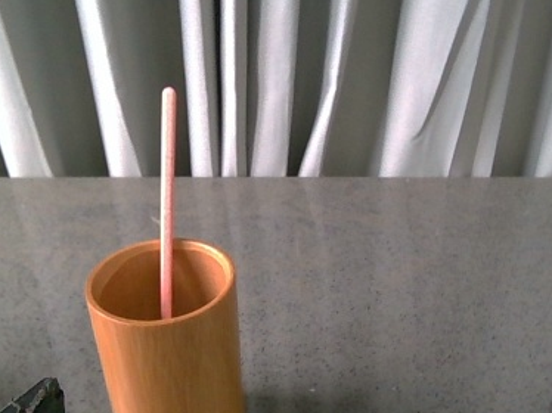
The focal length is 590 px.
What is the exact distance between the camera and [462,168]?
71.3 centimetres

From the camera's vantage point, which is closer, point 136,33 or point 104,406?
point 104,406

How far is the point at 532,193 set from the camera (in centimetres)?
68.0

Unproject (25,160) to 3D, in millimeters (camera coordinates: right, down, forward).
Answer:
(-306, -57, 717)

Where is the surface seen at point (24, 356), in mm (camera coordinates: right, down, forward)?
(-197, 117, 444)

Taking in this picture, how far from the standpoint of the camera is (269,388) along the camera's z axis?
0.413 meters

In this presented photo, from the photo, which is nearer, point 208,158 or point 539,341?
point 539,341

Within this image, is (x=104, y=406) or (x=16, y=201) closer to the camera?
(x=104, y=406)

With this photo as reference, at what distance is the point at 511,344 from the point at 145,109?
0.471m

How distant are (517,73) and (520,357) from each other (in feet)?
1.144

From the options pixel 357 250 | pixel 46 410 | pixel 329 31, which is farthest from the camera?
pixel 329 31

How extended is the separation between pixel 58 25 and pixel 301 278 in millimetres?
400

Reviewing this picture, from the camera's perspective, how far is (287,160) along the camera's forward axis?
0.710 m

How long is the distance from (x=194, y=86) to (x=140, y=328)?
43.7cm

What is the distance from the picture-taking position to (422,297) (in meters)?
0.510

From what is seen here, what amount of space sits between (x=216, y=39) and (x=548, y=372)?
0.463 meters

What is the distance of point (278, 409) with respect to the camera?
1.301ft

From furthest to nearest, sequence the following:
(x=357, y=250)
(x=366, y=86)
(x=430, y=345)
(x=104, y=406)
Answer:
1. (x=366, y=86)
2. (x=357, y=250)
3. (x=430, y=345)
4. (x=104, y=406)

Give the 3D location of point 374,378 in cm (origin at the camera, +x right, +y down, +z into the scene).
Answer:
(7.2, 12.6, 42.3)

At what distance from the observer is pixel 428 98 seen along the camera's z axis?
0.656 m

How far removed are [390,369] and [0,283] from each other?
0.357 metres

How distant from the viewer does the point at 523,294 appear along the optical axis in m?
0.514

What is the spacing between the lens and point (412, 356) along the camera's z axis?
1.457ft
